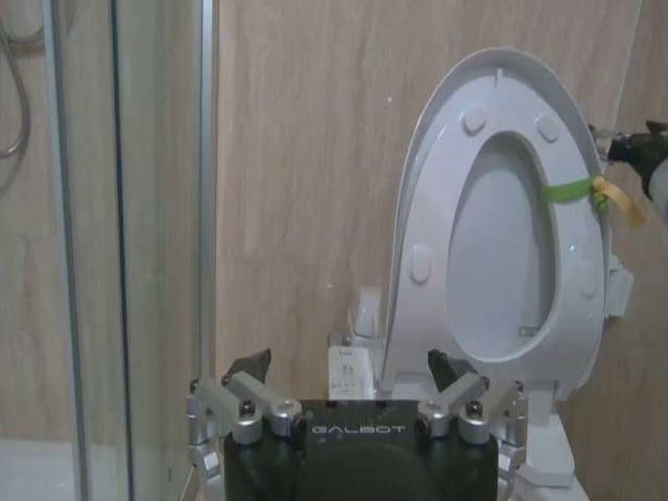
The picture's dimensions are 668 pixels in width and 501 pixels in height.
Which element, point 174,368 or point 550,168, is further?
point 174,368

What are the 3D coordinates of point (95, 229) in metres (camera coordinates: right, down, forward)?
(-0.362, -0.029, 0.504)

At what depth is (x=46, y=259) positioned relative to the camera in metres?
0.86

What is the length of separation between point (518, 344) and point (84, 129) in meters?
0.81

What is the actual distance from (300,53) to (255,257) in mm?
408

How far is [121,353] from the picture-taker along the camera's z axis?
0.53 metres

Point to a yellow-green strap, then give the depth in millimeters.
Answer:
(583, 190), 599 millimeters

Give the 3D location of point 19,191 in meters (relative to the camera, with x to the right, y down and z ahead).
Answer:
(-0.788, -0.117, 0.835)

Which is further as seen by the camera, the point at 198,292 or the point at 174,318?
the point at 198,292

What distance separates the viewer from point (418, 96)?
34.25 inches

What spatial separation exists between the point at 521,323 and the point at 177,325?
2.519 ft

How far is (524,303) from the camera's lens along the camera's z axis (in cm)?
66.1

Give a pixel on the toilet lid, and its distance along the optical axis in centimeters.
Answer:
(502,94), 63.4 centimeters

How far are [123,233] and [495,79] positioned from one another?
26.86 inches

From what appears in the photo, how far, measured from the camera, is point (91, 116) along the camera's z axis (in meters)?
0.50

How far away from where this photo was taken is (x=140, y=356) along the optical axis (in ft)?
1.95

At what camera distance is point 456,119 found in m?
0.61

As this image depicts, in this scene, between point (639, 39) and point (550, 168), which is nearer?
point (550, 168)

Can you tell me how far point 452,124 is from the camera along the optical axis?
611mm
